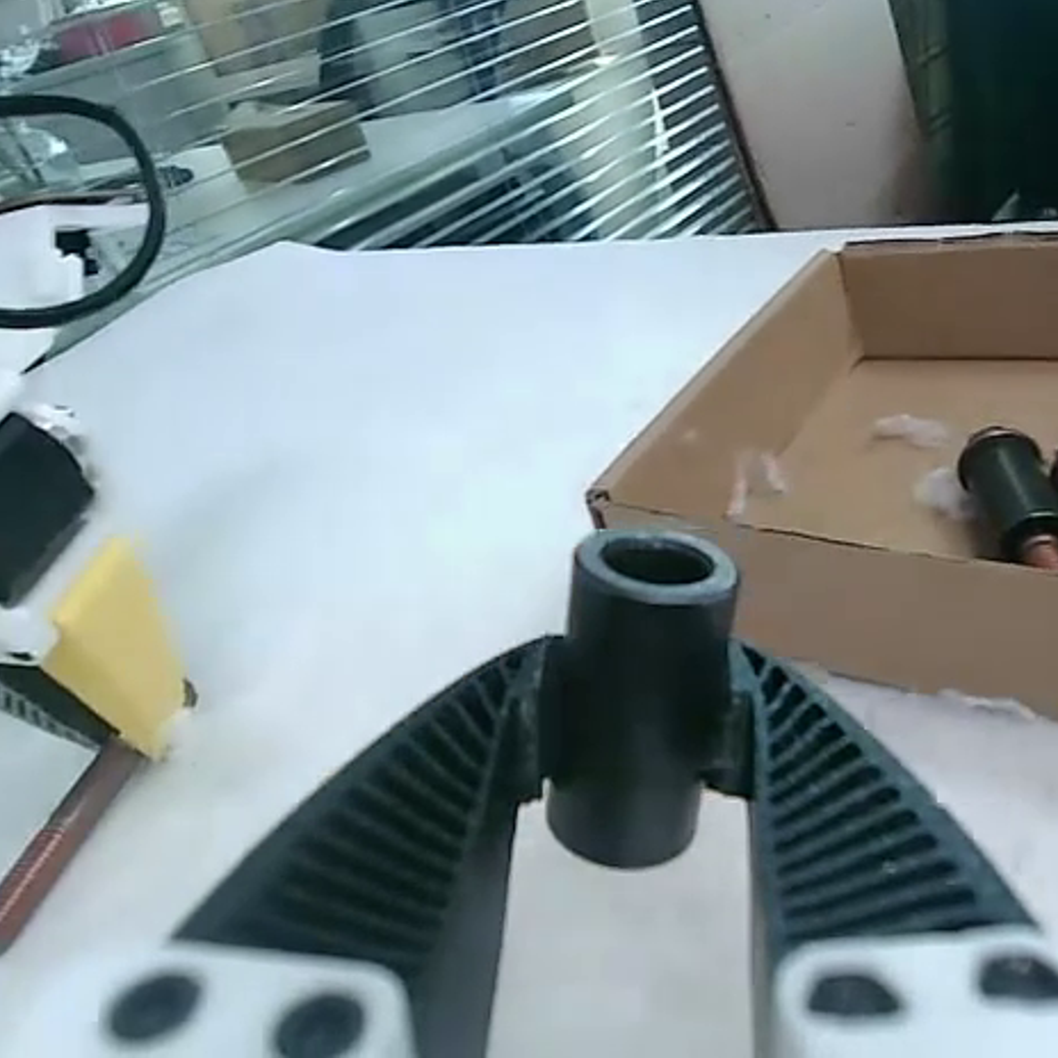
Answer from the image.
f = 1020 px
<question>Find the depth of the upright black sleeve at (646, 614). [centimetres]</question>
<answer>Close to 11.3 cm.</answer>
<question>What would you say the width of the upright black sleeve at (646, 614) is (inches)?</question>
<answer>Just about 0.9 in.</answer>
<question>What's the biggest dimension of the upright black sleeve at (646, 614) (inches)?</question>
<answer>Maybe 1.6 in.</answer>
